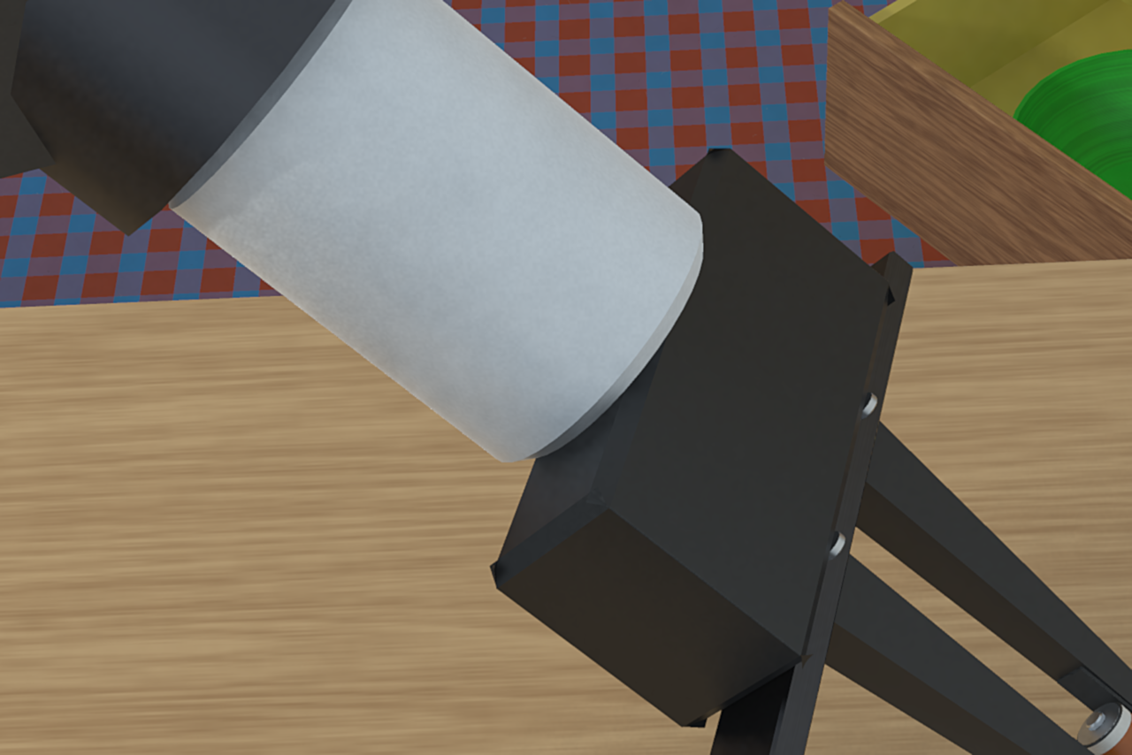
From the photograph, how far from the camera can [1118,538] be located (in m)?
0.609

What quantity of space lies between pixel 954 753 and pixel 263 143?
0.948ft

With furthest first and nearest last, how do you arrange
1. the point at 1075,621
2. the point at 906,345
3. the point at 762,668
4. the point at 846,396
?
1. the point at 906,345
2. the point at 1075,621
3. the point at 846,396
4. the point at 762,668

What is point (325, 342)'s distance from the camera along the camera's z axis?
0.670 m

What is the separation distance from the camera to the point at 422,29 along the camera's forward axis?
35.5 cm

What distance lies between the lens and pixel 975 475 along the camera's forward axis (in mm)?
625

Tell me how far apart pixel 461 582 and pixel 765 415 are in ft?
0.796

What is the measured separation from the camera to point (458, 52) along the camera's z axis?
358 mm

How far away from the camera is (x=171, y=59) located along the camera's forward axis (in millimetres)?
334

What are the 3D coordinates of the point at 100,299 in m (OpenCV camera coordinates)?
(-0.335, -0.056, 1.726)

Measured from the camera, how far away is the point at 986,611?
0.418 metres

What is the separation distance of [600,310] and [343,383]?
307 millimetres

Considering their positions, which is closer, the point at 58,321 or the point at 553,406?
the point at 553,406

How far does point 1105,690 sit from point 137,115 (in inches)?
7.85

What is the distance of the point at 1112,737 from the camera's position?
16.38 inches

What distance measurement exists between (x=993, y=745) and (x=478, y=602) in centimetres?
22.9

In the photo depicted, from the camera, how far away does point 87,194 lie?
1.163 feet

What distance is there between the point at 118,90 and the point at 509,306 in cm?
6.5

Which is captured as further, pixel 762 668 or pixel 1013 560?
pixel 1013 560

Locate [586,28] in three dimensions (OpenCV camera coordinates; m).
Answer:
(0.016, -0.275, 1.892)

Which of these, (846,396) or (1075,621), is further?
(1075,621)

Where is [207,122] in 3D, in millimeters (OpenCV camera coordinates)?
(-50, -36, 337)

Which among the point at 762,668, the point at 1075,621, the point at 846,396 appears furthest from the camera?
the point at 1075,621
